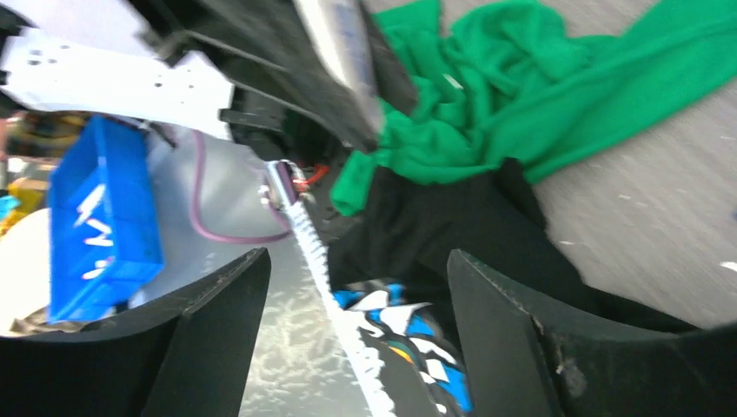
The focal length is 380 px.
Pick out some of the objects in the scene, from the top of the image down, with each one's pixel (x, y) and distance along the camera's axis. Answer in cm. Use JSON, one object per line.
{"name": "green cloth", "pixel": [507, 79], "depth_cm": 34.2}
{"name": "black cloth", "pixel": [408, 231], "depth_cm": 32.8}
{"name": "blue plastic bin", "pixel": [105, 240], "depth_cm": 62.1}

